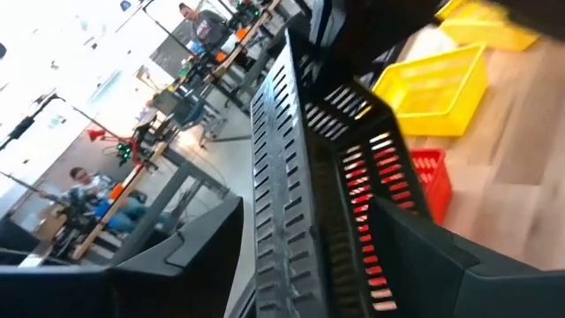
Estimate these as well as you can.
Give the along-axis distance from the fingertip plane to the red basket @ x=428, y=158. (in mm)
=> Approx. 206 mm
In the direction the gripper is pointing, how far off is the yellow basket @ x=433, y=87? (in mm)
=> Approx. 356 mm
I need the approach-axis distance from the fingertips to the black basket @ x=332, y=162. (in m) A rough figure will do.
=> Approx. 0.09 m
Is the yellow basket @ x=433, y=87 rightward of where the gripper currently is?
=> Yes
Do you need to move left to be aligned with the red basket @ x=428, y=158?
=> No
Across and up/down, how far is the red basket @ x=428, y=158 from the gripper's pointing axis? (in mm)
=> 151 mm to the right / 51 mm down
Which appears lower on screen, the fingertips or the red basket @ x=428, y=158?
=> The fingertips
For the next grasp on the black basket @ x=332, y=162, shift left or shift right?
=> Right
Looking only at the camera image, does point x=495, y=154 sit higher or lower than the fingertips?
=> Higher
